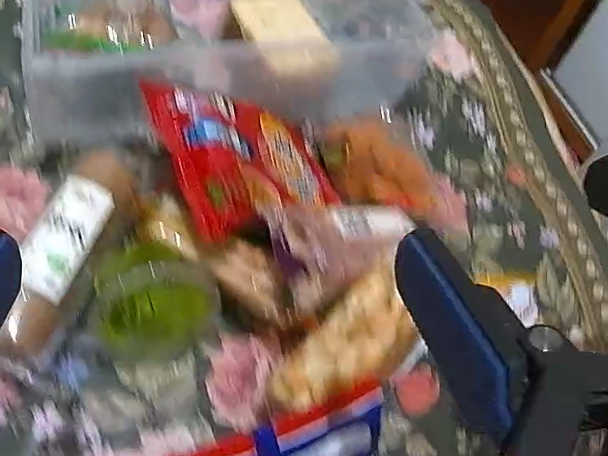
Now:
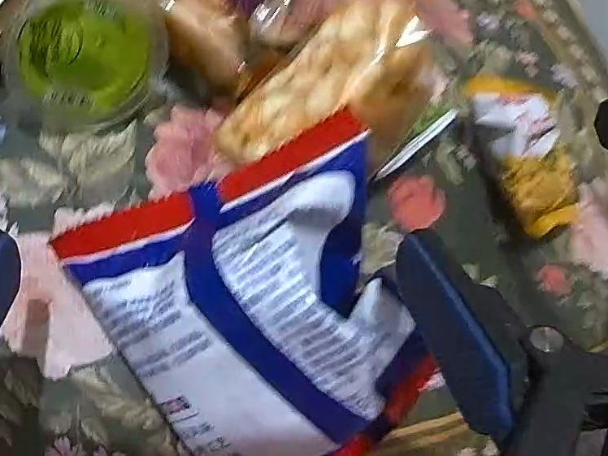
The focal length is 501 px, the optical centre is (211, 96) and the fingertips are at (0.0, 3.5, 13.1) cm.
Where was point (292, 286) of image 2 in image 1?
out of view
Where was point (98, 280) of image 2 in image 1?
out of view
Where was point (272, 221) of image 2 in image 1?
out of view
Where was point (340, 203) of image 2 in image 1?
[363, 444]
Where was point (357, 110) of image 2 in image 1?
[376, 376]
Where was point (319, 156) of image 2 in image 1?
[348, 410]
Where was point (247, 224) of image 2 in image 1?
out of view
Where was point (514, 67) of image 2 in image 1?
[506, 244]
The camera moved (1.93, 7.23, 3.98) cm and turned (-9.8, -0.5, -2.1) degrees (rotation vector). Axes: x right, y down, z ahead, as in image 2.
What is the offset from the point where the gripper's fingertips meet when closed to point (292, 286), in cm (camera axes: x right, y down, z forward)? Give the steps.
Same point in image 1: out of view, so can't triangulate
Depth ≈ 11.2 cm
Right of the camera ≈ 1.9 cm
Down from the camera ≈ 4.5 cm
From the fingertips = (right, down, depth) - fingertips = (1.9, 4.5, 11.2) - (0.0, 3.5, 13.1) = (1.9, 1.0, -1.9) cm
If I closed now, would that point be between the fingertips? yes
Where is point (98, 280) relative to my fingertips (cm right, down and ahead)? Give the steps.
Same point in image 1: out of view, so can't triangulate
Depth ≈ 12.5 cm
Right of the camera ≈ -3.0 cm
Down from the camera ≈ 4.9 cm
From the fingertips = (right, down, depth) - fingertips = (-3.0, 4.9, 12.5) - (0.0, 3.5, 13.1) = (-3.0, 1.4, -0.6) cm
If I closed now, would that point be between the fingertips? maybe
